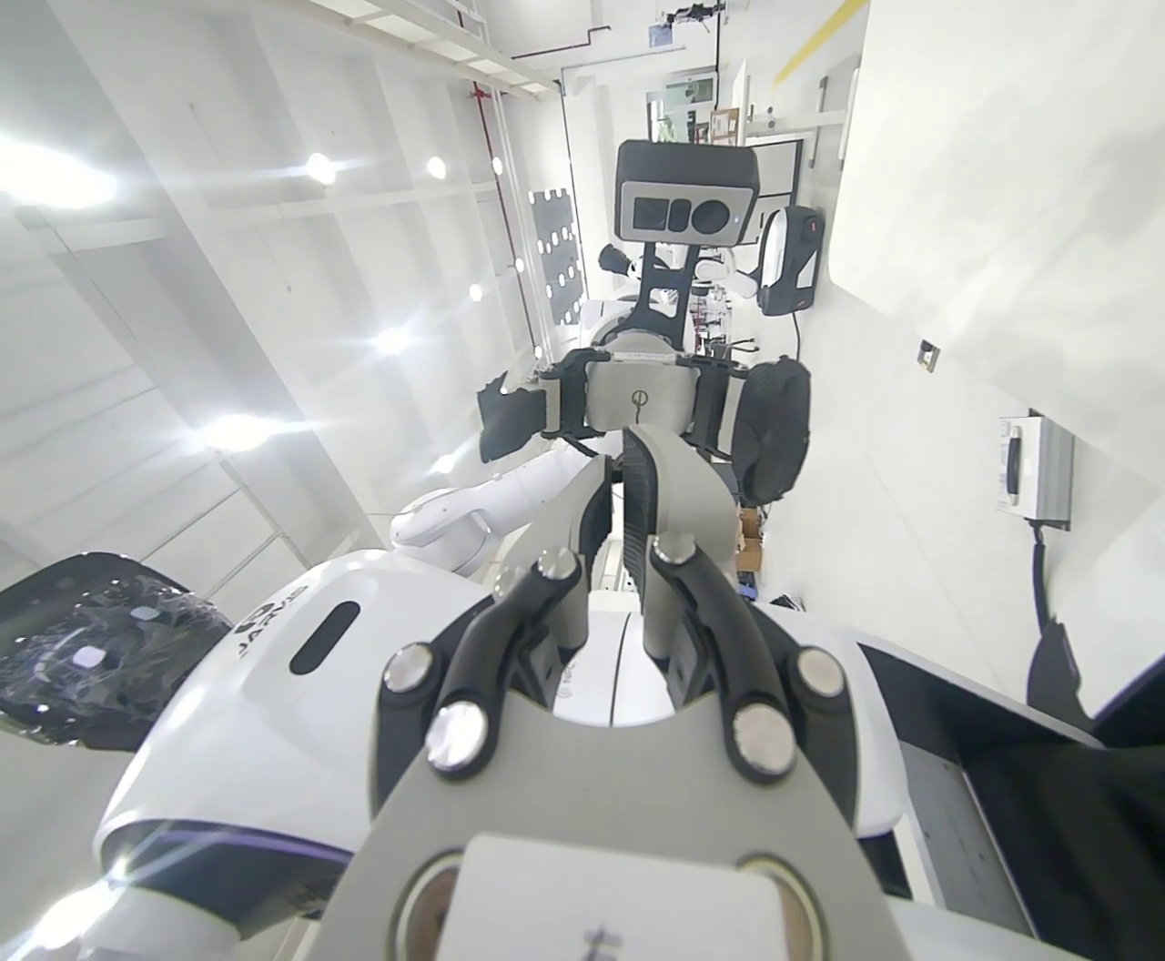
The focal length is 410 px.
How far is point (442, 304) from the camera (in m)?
5.489
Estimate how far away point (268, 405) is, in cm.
372.8
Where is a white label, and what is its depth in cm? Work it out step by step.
Pixel: (528, 899)
Edge pixels: (454, 897), (779, 897)
Span in the image = 779 - 454 = 325 px
Actual span ~ 3.6 cm
Distance = focal length * actual span / span in the image = 410 * 3.6 / 325 = 4.5 cm
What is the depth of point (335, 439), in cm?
420.7
